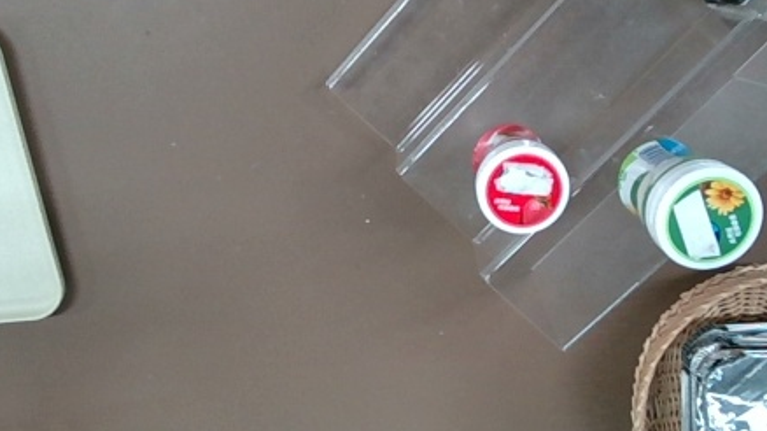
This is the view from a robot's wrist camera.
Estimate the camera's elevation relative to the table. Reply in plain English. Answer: The camera is 55.5 cm above the table.
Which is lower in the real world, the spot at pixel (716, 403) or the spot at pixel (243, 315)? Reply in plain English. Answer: Of the spot at pixel (716, 403) and the spot at pixel (243, 315), the spot at pixel (243, 315) is lower.
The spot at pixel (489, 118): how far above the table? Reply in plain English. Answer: Measured up from the table, the spot at pixel (489, 118) is at 7.9 cm.
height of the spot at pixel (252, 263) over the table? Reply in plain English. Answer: Relative to the table, the height of the spot at pixel (252, 263) is 0.0 cm.
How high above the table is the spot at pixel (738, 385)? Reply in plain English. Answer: Measured up from the table, the spot at pixel (738, 385) is at 6.3 cm.
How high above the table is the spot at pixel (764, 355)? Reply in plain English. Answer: Measured up from the table, the spot at pixel (764, 355) is at 6.9 cm.
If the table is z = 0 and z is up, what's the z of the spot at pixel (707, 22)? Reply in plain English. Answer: The spot at pixel (707, 22) is 7.6 cm above the table.
